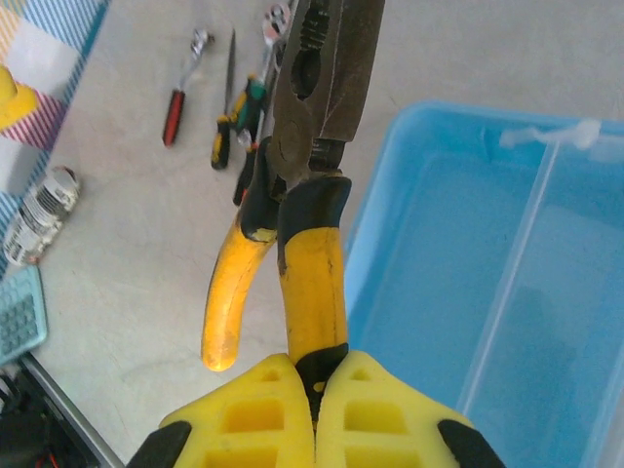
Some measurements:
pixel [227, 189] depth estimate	0.406 m.
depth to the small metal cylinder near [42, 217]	0.519 m.
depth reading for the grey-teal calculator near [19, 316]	0.531 m.
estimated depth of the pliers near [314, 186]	0.081 m.
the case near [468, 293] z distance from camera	0.275 m.
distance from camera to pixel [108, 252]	0.485 m.
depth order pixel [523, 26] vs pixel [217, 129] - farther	Pixel [217, 129].
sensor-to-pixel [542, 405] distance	0.244 m.
